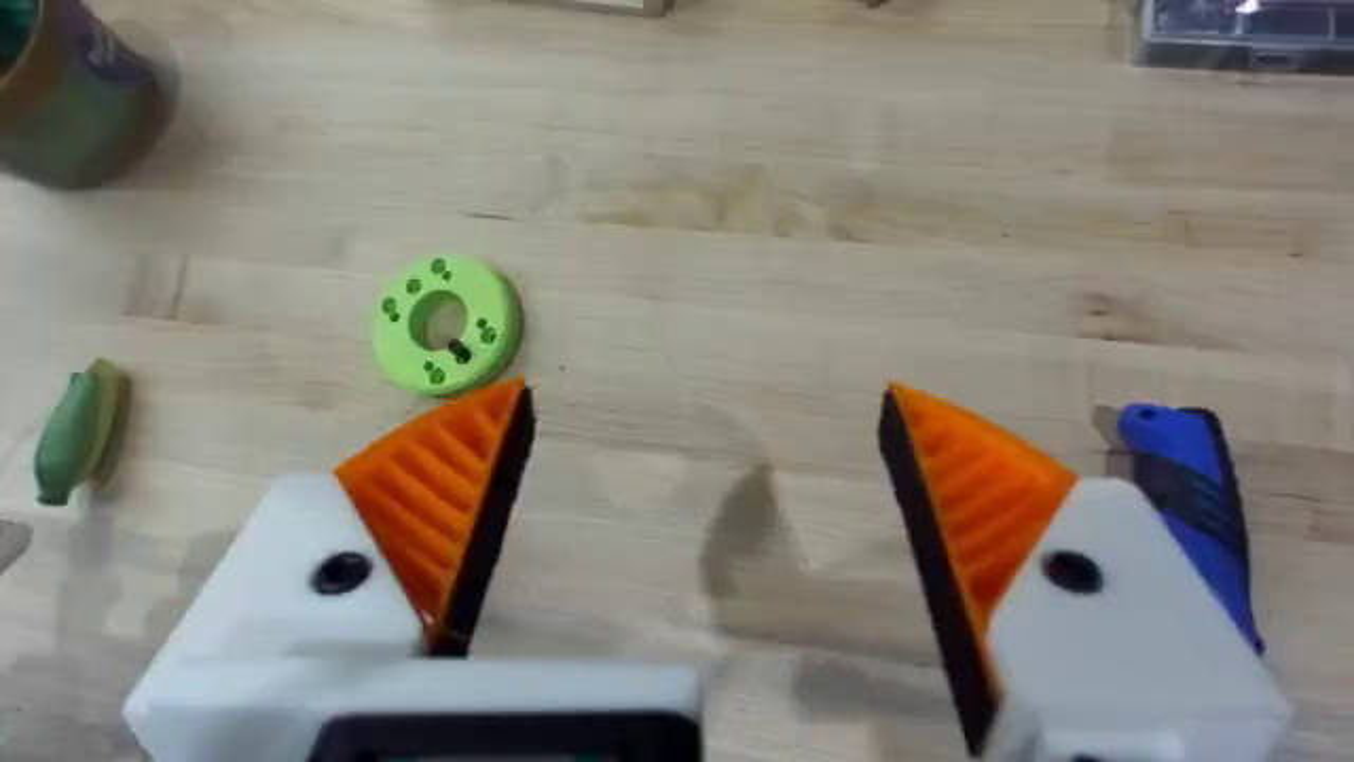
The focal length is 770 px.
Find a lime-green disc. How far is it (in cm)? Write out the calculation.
Location: (438, 371)
Opposite edges: (373, 325), (521, 325)
Span in pixels = 521 − 373 = 148 px
True span ≈ 9.1 cm
Depth = focal length × true span / span in pixels = 770 × 9.1 / 148 = 47.3 cm
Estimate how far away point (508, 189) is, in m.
0.495
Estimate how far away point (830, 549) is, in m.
0.411
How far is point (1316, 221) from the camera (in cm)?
40.7
